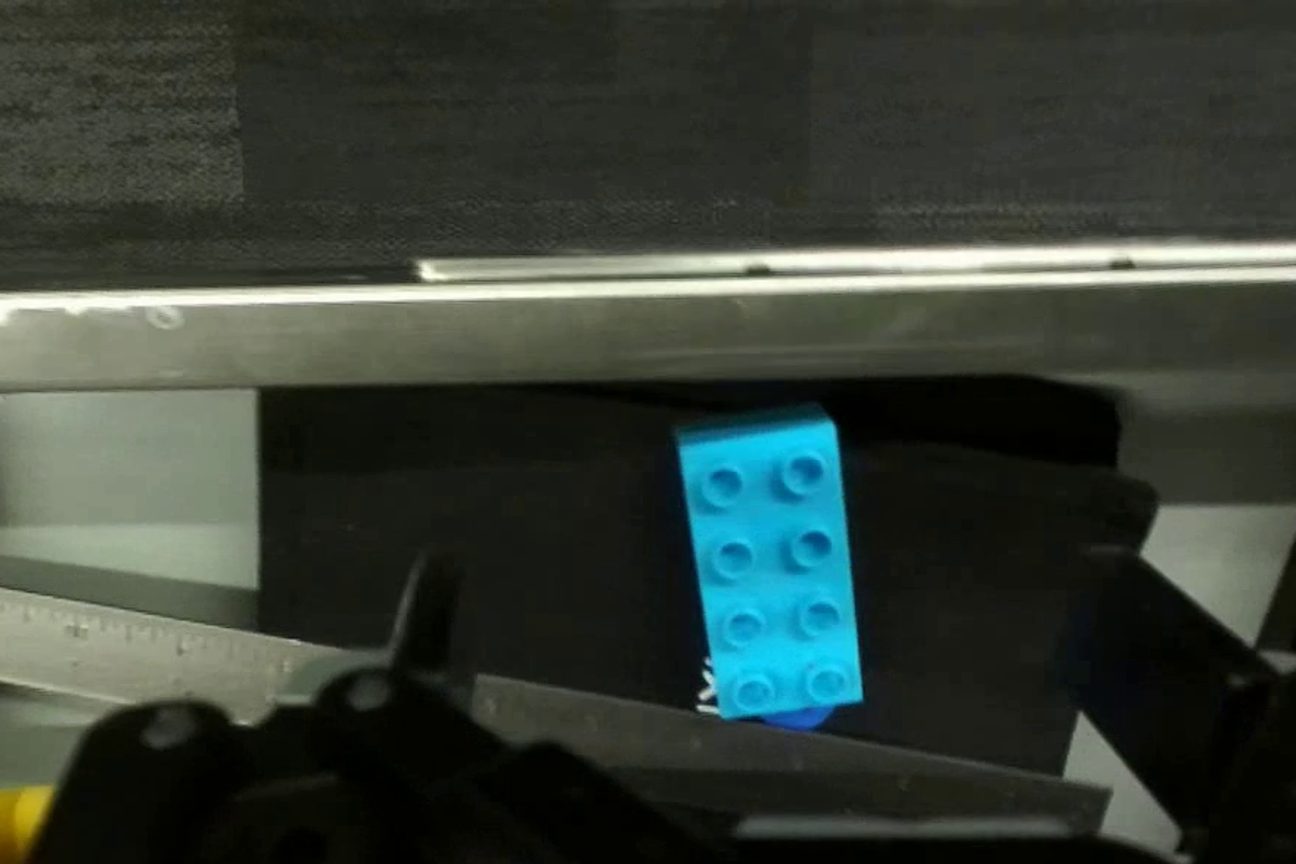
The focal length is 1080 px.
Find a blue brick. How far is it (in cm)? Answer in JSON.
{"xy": [770, 568], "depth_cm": 25.3}
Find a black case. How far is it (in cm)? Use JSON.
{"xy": [543, 544], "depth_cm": 27.3}
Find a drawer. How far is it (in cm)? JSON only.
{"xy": [217, 344], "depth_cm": 20.2}
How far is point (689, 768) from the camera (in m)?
0.27
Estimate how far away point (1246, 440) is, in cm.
28.4
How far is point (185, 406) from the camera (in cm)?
28.7
